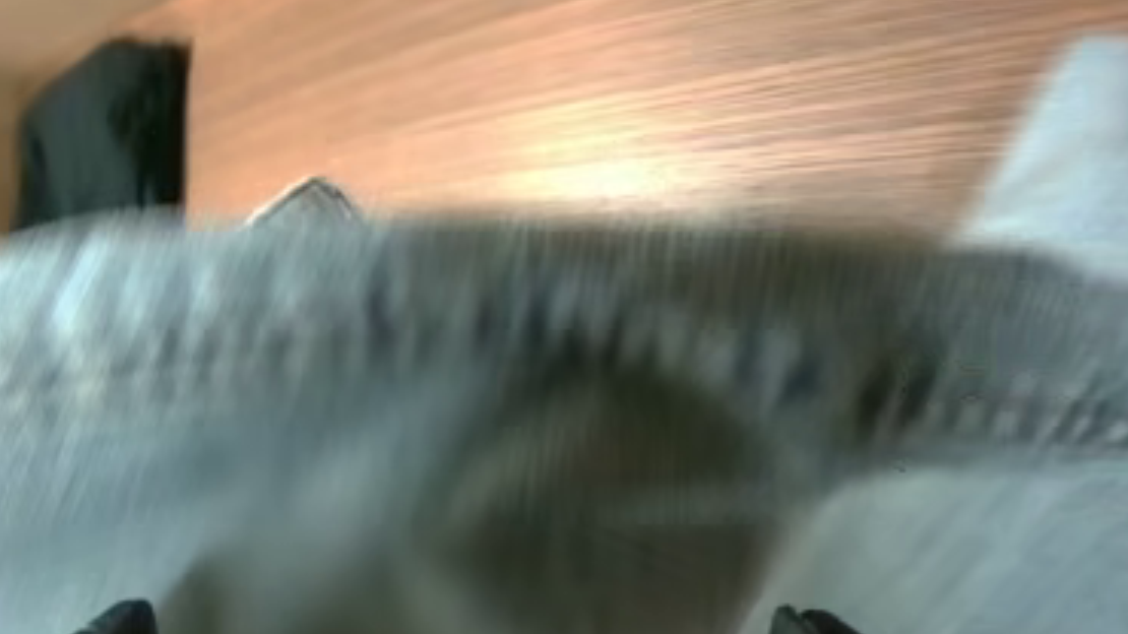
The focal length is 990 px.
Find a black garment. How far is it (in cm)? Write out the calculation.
Pixel: (102, 141)
Edge pixels: (100, 207), (104, 43)
Size in the image = √((104 - 100)² + (207 - 43)²) = 164 px
Actual size ≈ 12.1 cm
Distance from the camera = focal length × actual size / size in the image = 990 × 12.1 / 164 = 73.0 cm
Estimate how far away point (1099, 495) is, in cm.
22.8
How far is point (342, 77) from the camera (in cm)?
53.4
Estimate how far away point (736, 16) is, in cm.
34.2
